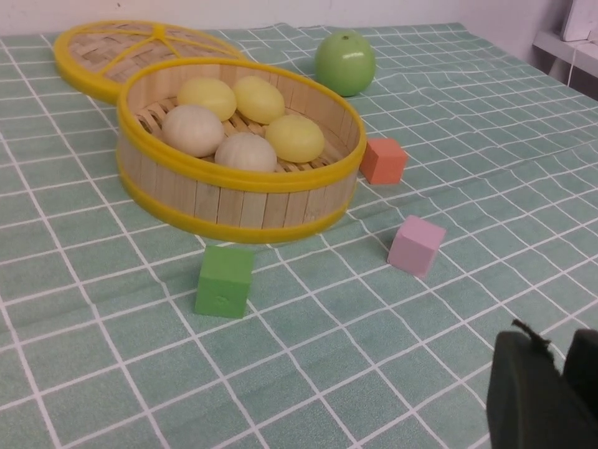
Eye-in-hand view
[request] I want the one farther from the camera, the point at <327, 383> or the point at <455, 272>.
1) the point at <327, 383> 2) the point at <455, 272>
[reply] 2)
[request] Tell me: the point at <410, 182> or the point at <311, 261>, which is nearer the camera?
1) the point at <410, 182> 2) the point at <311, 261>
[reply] 2)
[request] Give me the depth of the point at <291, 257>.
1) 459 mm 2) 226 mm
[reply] 1)
